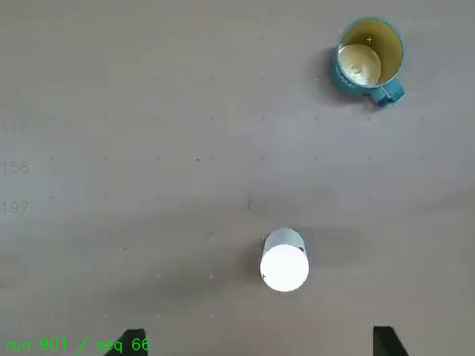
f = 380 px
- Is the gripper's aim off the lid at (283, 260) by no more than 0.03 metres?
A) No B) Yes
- A
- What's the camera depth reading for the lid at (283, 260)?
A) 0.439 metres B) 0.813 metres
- A
